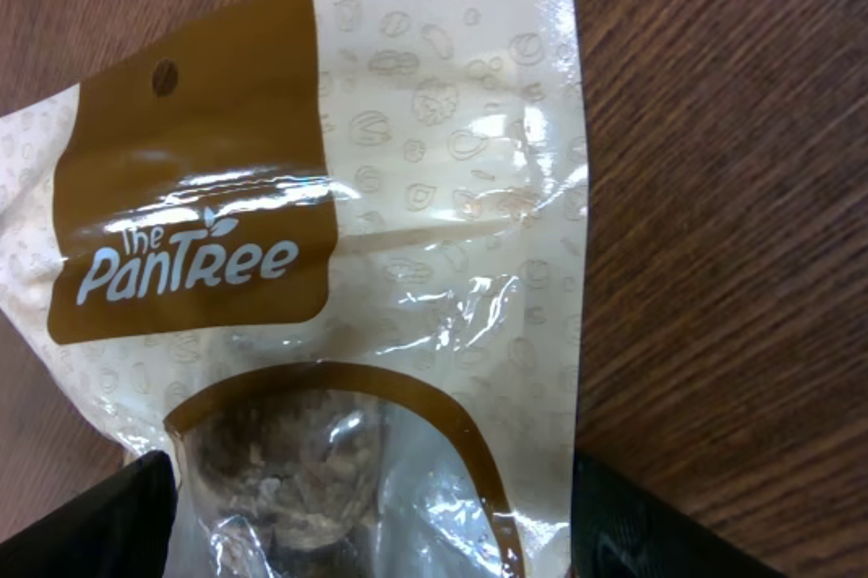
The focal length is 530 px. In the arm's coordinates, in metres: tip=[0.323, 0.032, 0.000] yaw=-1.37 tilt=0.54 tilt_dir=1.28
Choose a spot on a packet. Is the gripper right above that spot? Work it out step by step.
Packet: at (283, 268)
Where the gripper would land: (372, 477)
Gap right in the picture: about -0.016 m
Gap up in the picture: about 0.038 m
Picture right, in the arm's axes = (cos(yaw), sin(yaw)) = (cos(-1.37), sin(-1.37)) = (0.199, -0.980)
Picture up, in the arm's axes = (-sin(yaw), cos(yaw)) = (0.980, 0.199)
Move = gap right * picture right + gap up * picture up = -0.016 * (0.199, -0.980) + 0.038 * (0.980, 0.199) = (0.034, 0.023) m
Goal = tip + move = (0.323, 0.032) + (0.034, 0.023) = (0.357, 0.055) m
Distance to move = sqrt(0.034^2 + 0.023^2) = 0.041 m
Lined up (within 0.02 m)? 0.041 >= 0.02, so no
